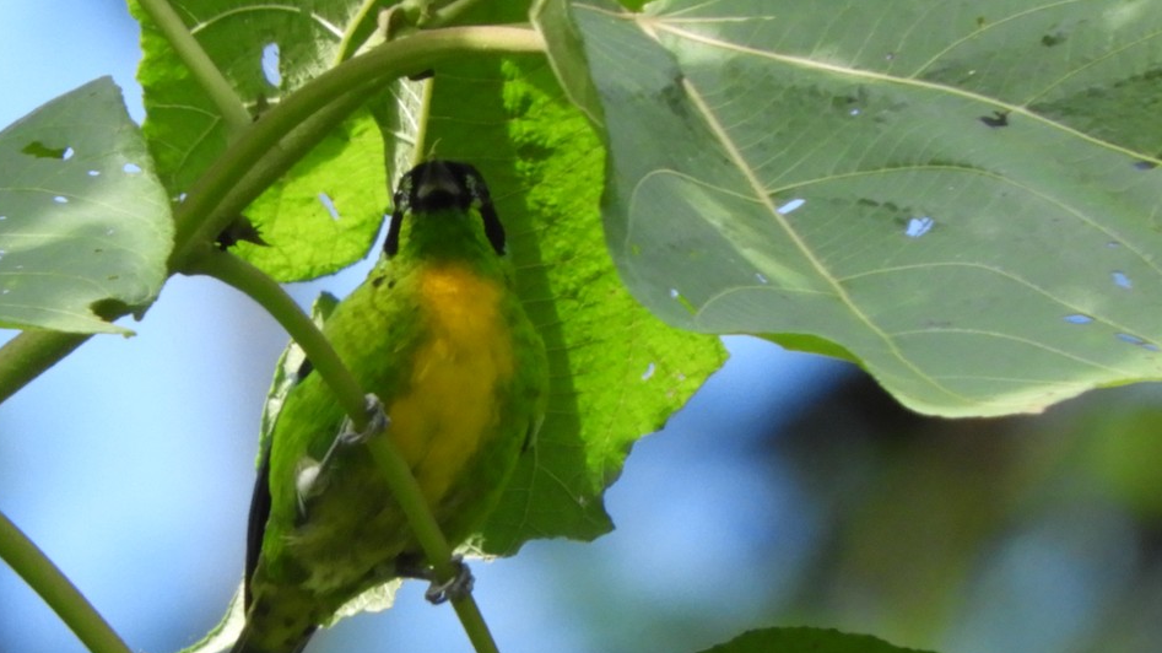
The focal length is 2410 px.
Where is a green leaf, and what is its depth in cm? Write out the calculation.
Position in the image: (566, 300)
Endpoints: (513, 66), (610, 525)
Size in pixels = sqrt((610 - 513)**2 + (525 - 66)**2) = 469 px
Real size ~ 8.8 cm
Depth = focal length * real size / size in pixels = 2410 * 8.8 / 469 = 45.2 cm
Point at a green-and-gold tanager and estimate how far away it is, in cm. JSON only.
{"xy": [431, 416], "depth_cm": 48.6}
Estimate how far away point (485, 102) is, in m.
0.442
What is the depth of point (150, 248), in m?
0.301
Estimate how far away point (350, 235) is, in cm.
44.6
